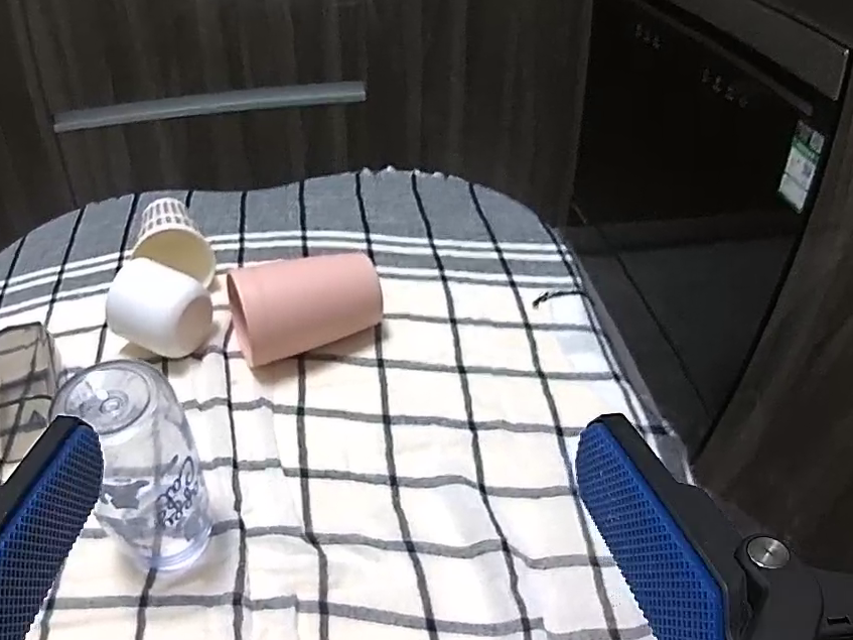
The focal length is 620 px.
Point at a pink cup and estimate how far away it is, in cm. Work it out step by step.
Location: (287, 309)
Edge pixels: (234, 322), (379, 285)
Apparent size = sqrt((379 - 234)^2 + (322 - 285)^2) = 150 px
True size: about 10.9 cm
Distance = focal length * true size / apparent size = 620 * 10.9 / 150 = 45.1 cm
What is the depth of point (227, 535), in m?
0.334
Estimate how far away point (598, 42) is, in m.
0.933
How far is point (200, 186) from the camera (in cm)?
115.2
